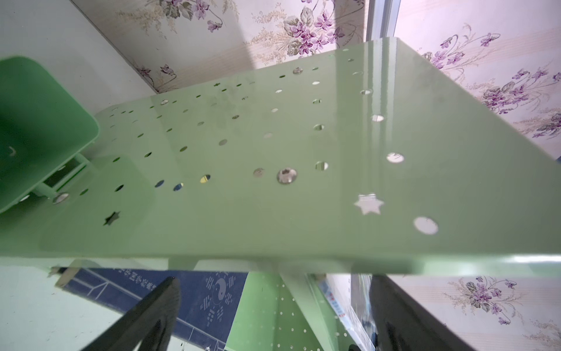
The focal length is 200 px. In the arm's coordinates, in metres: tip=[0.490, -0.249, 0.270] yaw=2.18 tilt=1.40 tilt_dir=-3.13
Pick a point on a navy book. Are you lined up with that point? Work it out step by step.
Navy book: pixel (212, 292)
Going straight down, the gripper lands at: (110, 288)
Gap right in the picture ~ 0.109 m
Gap up in the picture ~ -0.004 m
Picture right, in the arm's axes = (cos(yaw), sin(yaw)) = (cos(2.18), sin(2.18)) = (-0.572, 0.820)
Picture up, in the arm's axes = (-sin(yaw), cos(yaw)) = (-0.820, -0.572)
Move = gap right * picture right + gap up * picture up = 0.109 * (-0.572, 0.820) + (-0.004) * (-0.820, -0.572) = (-0.059, 0.092) m
New position = tip + move = (0.490, -0.249) + (-0.059, 0.092) = (0.431, -0.157) m
Distance to move = sqrt((-0.059)**2 + 0.092**2) = 0.109 m
Lined up (within 0.02 m)? 0.109 >= 0.02, so no
